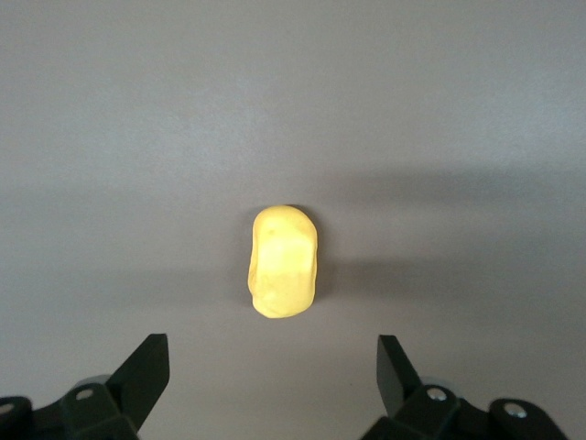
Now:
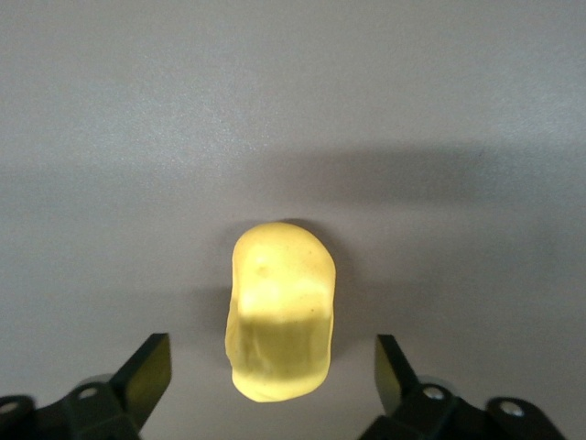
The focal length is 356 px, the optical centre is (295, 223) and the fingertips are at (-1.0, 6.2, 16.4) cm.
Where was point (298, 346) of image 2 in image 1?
[294, 281]
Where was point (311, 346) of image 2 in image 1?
[302, 281]
